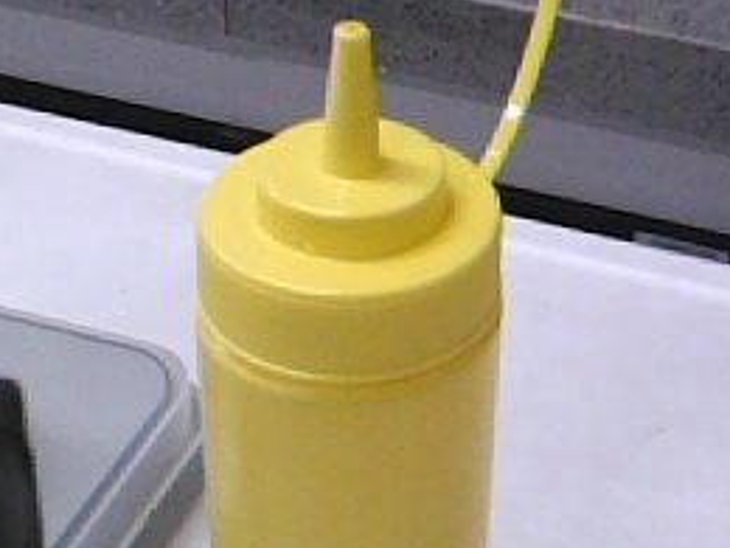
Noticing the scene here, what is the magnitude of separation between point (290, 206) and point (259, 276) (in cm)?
1.4

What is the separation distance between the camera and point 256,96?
1.918 ft

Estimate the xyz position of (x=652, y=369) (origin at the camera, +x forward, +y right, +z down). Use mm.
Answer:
(487, 101, 34)

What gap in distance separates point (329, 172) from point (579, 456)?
21.6 cm

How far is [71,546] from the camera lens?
1.245 feet

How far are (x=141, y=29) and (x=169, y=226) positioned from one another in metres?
0.088

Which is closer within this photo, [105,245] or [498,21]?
[498,21]

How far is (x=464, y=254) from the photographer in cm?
26.3

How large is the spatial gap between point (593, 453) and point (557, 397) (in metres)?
0.028

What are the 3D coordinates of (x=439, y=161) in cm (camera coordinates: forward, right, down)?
(27.3, 1.5, -2.2)

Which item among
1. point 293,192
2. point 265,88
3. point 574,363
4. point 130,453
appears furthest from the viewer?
point 265,88

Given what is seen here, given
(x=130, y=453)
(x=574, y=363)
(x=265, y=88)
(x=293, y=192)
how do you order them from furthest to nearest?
(x=265, y=88), (x=574, y=363), (x=130, y=453), (x=293, y=192)

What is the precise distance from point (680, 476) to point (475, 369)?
0.631 ft

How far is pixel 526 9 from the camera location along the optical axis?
0.502 m

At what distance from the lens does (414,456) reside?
0.902ft

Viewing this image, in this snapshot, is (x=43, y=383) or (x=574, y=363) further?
(x=574, y=363)

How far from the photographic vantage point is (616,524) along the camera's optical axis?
1.414ft

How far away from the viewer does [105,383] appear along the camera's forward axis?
425 mm

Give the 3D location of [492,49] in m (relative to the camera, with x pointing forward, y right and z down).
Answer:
(0.517, 0.048, -0.085)

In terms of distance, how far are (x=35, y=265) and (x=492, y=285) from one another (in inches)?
11.96

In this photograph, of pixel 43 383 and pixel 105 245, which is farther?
pixel 105 245

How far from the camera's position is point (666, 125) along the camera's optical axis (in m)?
0.501

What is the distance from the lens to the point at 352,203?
259mm
